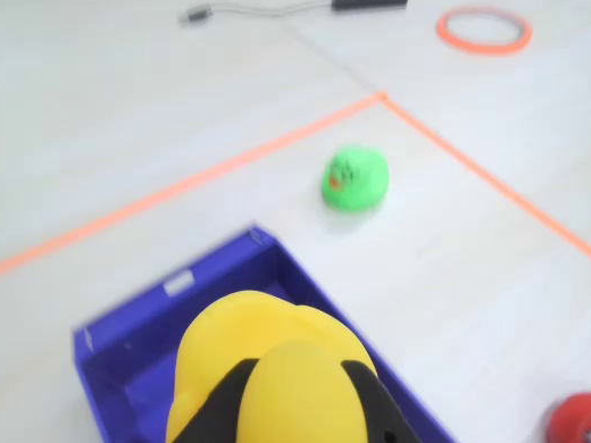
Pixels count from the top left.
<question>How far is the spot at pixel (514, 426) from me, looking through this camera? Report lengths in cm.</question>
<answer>21.7 cm</answer>
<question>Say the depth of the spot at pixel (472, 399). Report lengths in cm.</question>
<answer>22.7 cm</answer>
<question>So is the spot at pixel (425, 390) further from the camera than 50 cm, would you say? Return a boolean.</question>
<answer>False</answer>
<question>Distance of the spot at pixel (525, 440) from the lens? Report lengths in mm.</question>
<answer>211 mm</answer>
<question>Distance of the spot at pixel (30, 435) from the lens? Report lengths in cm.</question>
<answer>20.6 cm</answer>
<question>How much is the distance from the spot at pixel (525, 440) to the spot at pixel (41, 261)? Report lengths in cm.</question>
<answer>33.3 cm</answer>
